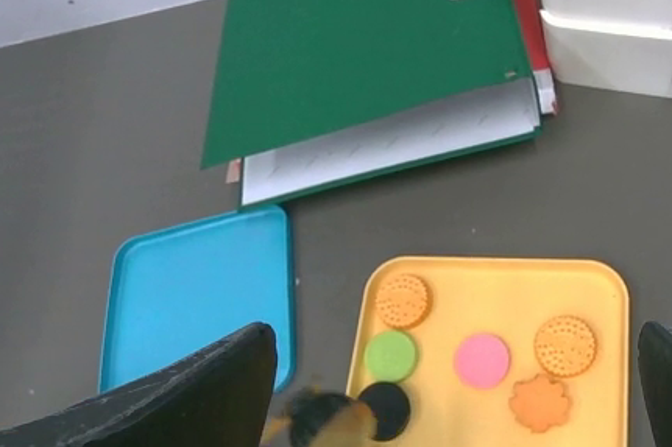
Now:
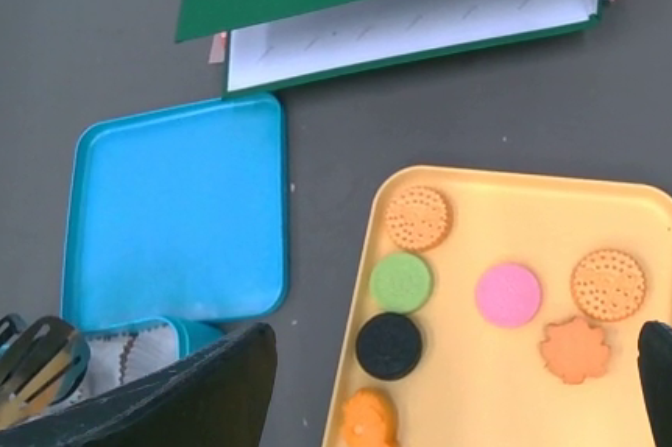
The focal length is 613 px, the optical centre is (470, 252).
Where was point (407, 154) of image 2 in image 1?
[392, 249]
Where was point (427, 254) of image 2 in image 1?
[412, 331]
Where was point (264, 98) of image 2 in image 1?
[272, 209]
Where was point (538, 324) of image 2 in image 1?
[508, 383]
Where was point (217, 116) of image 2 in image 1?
[233, 226]
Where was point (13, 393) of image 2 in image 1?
out of view
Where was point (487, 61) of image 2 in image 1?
[456, 168]
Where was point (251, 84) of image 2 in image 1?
[262, 198]
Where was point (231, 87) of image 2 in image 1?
[245, 201]
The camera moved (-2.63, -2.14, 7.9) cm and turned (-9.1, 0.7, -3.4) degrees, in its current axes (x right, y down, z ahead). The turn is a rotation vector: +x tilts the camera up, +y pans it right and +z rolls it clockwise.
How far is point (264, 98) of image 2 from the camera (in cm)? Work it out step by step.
Same point in image 1: (272, 209)
Lens distortion: small
Without the rotation = (272, 209) rotated by (9.1, -0.7, 3.4) degrees = (264, 96)
Disparity in y = 96 - 98 = -2 px, too small to triangulate
Depth ≈ 49.3 cm
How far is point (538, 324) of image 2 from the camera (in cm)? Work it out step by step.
Same point in image 1: (508, 383)
Lens distortion: small
Without the rotation = (508, 383) rotated by (9.1, -0.7, 3.4) degrees = (495, 285)
Disparity in x = 495 - 538 = -43 px
Pixels from centre = 495 - 470 = 25 px
Depth = (focal length · move right - pixels from centre · move ahead) / disparity = (613 · (-2.63) - 25 · 7.9) / (-43) = (-1612.19 - 197.5) / (-43) = -1809.69 / (-43) = 42.1 cm
